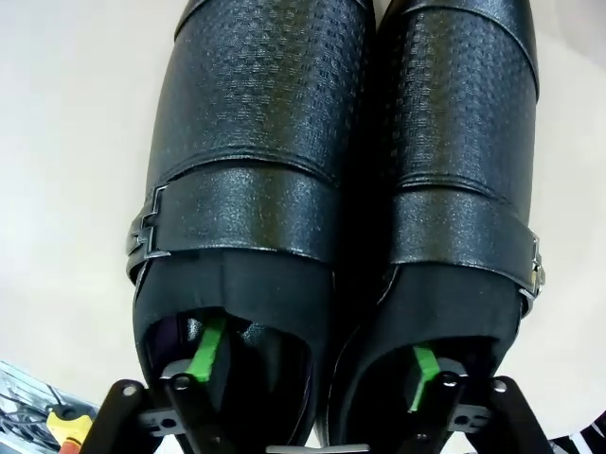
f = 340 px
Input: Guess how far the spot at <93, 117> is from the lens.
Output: ~0.155 meters
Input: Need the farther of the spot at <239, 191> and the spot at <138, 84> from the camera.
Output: The spot at <138, 84>
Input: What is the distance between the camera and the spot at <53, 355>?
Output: ~0.214 meters
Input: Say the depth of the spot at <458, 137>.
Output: ~0.095 meters
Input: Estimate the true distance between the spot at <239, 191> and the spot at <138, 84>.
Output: ~0.114 meters
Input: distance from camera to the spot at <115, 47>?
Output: ~0.142 meters
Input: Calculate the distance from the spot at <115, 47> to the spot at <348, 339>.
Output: ~0.176 meters
